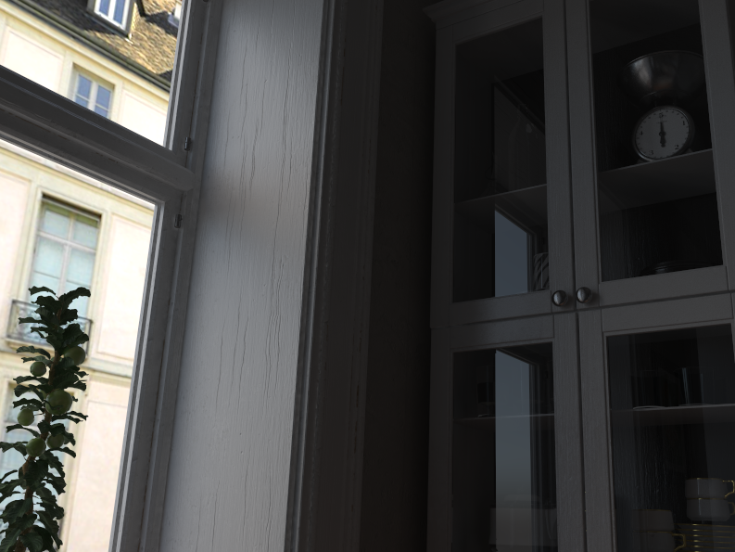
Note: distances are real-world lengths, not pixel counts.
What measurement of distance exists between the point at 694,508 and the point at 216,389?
3.48 feet

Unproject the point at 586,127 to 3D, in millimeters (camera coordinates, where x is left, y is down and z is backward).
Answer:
(-543, -369, -2013)

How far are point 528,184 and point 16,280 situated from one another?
4.52 m

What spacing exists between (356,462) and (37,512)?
2.14 ft

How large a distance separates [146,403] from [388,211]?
2.52 feet

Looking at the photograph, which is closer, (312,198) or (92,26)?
(312,198)

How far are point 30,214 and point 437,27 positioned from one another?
4249 millimetres

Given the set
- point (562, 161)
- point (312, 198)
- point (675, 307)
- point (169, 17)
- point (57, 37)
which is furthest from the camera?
point (169, 17)

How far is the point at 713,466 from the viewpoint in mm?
1646

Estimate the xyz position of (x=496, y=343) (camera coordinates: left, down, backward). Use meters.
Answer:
(-0.32, 0.17, -2.00)

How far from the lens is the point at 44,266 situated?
19.1 feet

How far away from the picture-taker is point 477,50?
230 cm

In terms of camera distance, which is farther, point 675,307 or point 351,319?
point 351,319

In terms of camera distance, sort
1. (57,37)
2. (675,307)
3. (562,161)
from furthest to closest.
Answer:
(57,37)
(562,161)
(675,307)

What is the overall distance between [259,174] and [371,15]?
1.79ft

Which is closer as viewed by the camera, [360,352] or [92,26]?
[360,352]

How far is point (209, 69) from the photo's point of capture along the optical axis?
7.26 ft

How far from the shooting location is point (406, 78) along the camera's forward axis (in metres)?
2.33

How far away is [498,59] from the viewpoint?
225cm

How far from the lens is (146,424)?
192 cm

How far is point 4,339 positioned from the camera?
5514mm

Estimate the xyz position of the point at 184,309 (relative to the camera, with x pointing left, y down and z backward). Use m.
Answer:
(0.44, 0.08, -2.03)

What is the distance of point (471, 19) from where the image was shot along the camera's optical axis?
2.33m
